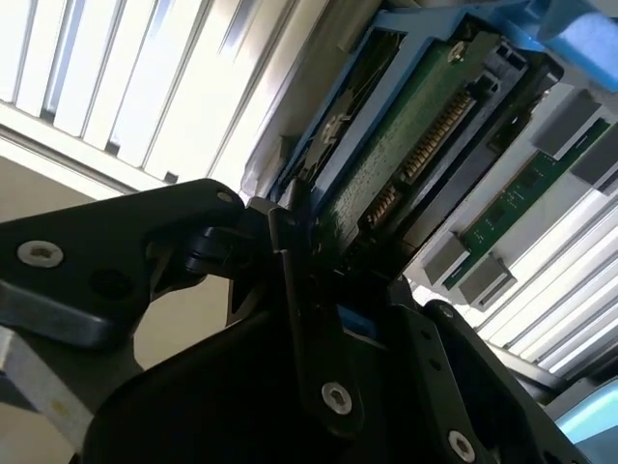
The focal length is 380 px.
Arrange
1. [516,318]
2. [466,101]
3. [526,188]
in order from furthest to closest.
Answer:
[516,318]
[526,188]
[466,101]

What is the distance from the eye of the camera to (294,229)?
11.5 cm

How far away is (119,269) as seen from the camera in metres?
0.069

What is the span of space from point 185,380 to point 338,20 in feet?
0.680

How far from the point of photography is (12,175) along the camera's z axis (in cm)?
25.3

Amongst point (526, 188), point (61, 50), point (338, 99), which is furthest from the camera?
point (526, 188)

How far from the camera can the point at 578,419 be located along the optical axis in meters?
0.332

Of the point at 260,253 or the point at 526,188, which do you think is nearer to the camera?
the point at 260,253

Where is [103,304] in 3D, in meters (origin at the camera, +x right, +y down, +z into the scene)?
(-0.034, 0.011, 0.062)

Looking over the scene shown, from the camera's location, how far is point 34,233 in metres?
0.067

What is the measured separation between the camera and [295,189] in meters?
0.144

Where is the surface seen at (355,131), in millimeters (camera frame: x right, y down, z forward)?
(15, -34, 124)

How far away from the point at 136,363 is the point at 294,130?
195mm

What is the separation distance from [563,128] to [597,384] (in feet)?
0.796

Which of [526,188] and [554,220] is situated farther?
[554,220]

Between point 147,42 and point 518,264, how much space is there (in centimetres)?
29.9

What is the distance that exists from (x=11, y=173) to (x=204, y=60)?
15.5 cm

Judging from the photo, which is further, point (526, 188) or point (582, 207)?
point (582, 207)

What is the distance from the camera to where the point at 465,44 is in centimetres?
9.0

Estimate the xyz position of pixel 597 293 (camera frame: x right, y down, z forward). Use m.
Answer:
(0.239, 0.048, 0.314)

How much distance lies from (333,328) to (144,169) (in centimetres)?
21.8

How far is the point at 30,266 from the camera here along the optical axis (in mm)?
61

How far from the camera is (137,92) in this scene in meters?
0.227
